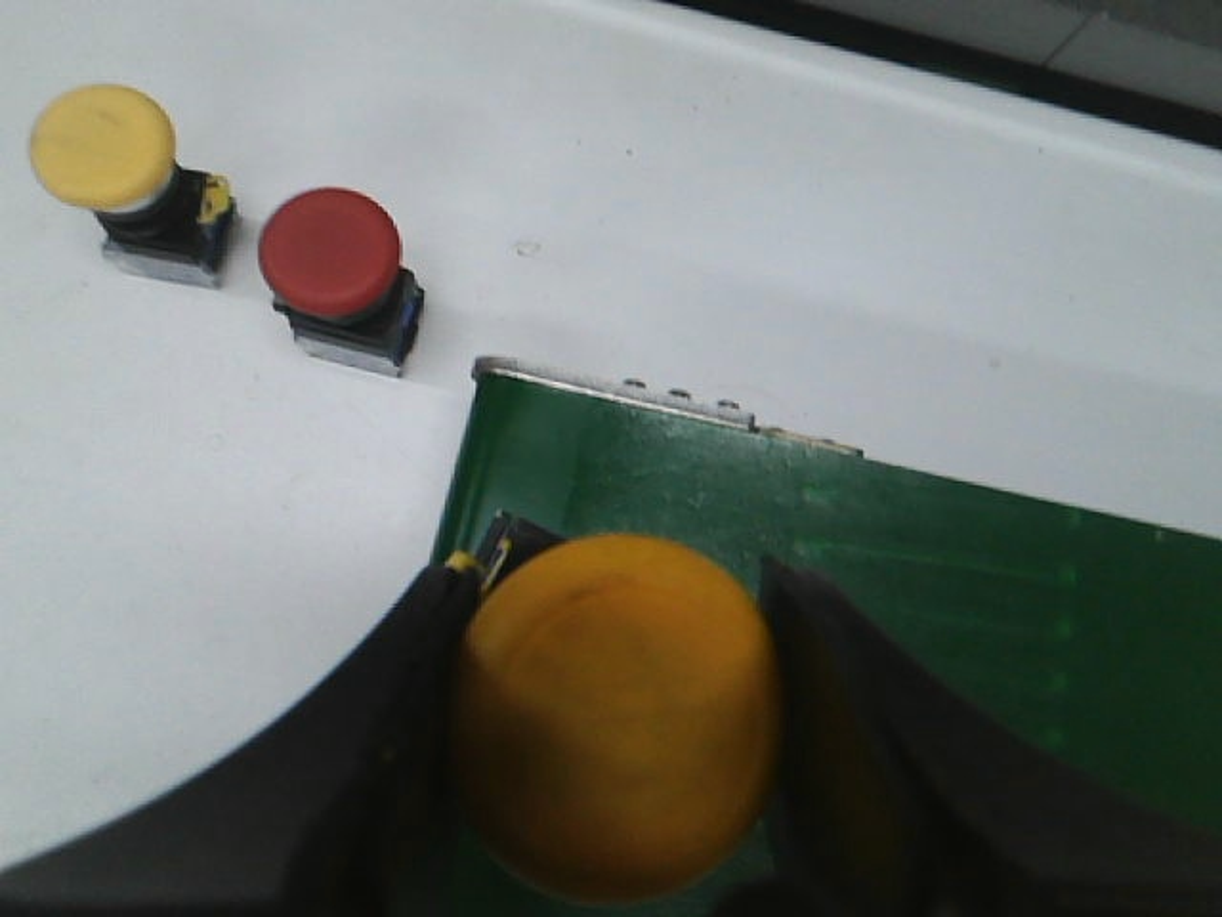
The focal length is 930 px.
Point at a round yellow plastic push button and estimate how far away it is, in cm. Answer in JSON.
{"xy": [104, 138], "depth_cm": 26.0}
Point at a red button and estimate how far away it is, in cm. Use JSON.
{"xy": [329, 247], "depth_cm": 25.9}
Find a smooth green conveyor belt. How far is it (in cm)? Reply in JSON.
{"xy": [1072, 619], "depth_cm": 26.3}
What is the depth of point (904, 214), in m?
0.367
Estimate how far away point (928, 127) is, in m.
0.378
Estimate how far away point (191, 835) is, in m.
0.065
